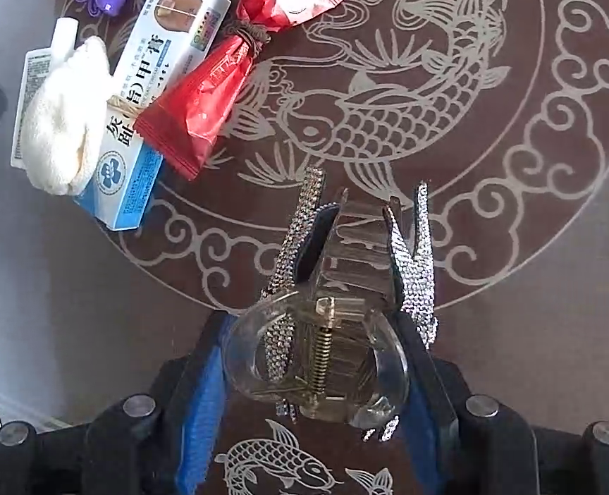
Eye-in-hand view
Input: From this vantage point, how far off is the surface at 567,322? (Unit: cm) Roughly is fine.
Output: about 18 cm
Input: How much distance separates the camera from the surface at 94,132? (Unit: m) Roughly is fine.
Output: about 0.18 m
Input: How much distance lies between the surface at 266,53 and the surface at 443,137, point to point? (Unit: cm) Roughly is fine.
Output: about 10 cm
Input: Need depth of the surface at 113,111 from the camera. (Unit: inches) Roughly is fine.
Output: about 9 in
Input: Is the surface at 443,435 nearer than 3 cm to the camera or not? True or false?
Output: false
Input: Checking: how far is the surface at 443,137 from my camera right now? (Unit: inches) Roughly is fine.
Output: about 8 in
